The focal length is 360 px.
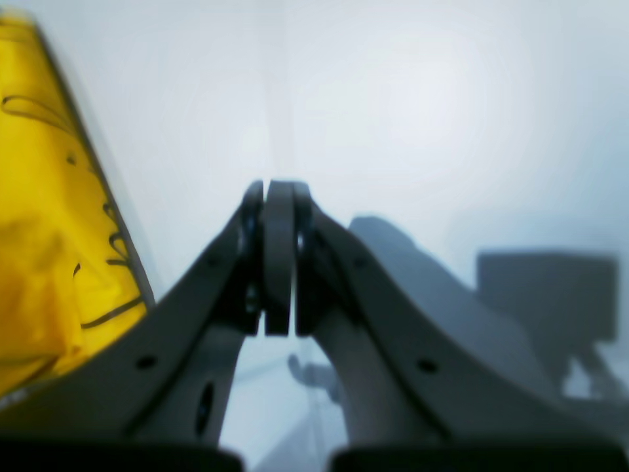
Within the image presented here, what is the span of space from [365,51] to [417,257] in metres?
0.096

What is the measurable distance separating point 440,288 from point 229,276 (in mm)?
118

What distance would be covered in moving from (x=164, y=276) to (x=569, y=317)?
21.3 cm

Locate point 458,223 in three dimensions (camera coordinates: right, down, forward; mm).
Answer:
(62, -6, 162)

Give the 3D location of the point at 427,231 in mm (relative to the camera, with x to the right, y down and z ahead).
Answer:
(50, -2, 167)

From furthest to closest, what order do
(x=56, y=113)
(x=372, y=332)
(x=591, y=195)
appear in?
(x=56, y=113), (x=591, y=195), (x=372, y=332)

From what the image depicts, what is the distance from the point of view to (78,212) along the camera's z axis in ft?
0.702

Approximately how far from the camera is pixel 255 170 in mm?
191

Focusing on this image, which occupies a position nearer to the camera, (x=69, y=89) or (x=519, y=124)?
(x=519, y=124)

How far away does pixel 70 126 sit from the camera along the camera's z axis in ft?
0.743

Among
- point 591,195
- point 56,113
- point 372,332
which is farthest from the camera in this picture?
point 56,113

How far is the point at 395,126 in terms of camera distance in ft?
0.536

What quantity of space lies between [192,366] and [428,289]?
0.434 ft

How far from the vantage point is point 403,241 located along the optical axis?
6.73 inches

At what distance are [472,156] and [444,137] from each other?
0.014 metres

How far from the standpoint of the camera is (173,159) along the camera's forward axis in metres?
0.209

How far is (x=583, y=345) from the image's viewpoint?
15.3 cm

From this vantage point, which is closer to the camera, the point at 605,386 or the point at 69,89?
the point at 605,386

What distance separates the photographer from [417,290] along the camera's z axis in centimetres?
17.2

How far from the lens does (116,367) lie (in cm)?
5.5

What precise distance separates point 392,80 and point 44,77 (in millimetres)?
223

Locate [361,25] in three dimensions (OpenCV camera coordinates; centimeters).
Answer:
(2.0, -9.4, 16.2)
